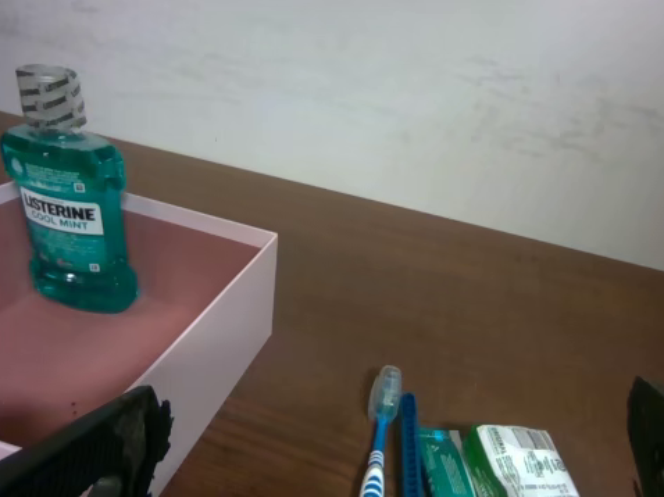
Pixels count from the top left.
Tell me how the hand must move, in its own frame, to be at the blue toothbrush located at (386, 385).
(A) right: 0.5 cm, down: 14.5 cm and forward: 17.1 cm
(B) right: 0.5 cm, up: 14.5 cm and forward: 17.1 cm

A

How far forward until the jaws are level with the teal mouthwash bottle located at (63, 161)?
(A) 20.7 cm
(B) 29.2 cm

A

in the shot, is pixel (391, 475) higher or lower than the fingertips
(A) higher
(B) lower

B

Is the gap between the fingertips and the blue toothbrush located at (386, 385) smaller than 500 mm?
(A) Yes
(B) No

A

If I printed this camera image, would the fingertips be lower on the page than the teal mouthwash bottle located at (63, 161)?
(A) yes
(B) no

A

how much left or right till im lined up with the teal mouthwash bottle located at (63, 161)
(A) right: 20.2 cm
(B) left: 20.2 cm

B

